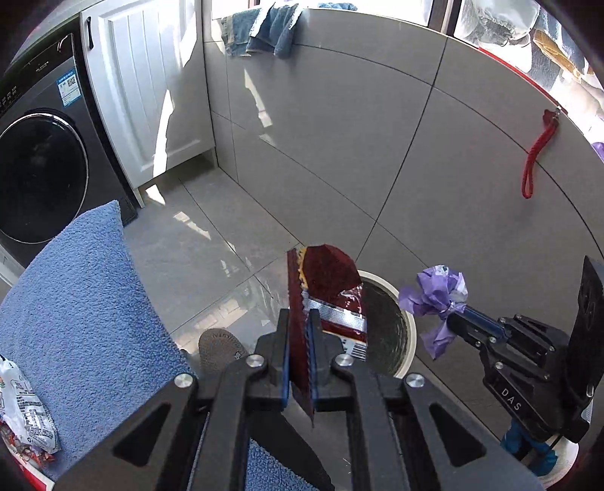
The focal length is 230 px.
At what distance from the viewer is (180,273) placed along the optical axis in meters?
0.708

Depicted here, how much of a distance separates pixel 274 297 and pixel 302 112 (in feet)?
1.694

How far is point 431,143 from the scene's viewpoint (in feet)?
0.906

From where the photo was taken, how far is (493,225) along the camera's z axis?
25.8 centimetres

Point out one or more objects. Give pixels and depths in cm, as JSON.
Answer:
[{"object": "red snack wrapper", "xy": [328, 298], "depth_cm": 13.2}]

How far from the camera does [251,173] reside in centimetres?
80.2

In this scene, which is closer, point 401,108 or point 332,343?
point 332,343

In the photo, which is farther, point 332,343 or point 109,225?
point 109,225

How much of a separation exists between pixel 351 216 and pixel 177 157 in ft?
2.483

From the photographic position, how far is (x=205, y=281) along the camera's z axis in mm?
703

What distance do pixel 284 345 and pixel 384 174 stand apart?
1.262ft

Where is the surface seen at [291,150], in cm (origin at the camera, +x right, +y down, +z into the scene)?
(-1.6, -26.7, 55.0)

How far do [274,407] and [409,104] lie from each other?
37.8 cm

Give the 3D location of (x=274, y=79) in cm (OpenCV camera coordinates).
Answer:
(-5.6, -41.0, 42.5)

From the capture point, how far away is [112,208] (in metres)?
0.240

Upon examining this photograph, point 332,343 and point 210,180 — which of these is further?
point 210,180

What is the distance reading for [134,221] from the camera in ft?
2.657

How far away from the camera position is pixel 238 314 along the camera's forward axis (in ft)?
2.158
